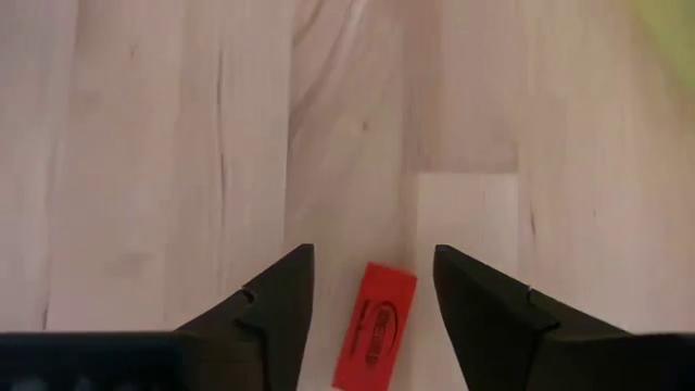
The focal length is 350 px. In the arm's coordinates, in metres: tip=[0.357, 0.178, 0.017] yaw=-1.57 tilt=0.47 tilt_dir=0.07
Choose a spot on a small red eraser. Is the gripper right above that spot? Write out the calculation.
Small red eraser: at (375, 325)
Spot straight below the gripper: (375, 253)
Offset right in the picture ≈ -0.001 m
Offset up in the picture ≈ -0.026 m
Picture right, in the arm's axes = (cos(yaw), sin(yaw)) = (cos(-1.57), sin(-1.57)) = (0.001, -1.000)
Picture up, in the arm's axes = (-sin(yaw), cos(yaw)) = (1.000, 0.001)
Move = offset right × picture right + offset up × picture up = -0.001 × (0.001, -1.000) + (-0.026) × (1.000, 0.001) = (-0.026, 0.001) m
Target = tip + move = (0.357, 0.178) + (-0.026, 0.001) = (0.331, 0.179) m
Length of the move = √((-0.026)² + 0.001²) = 0.026 m
Lined up (within 0.02 m)? 0.026 ≥ 0.02, so no
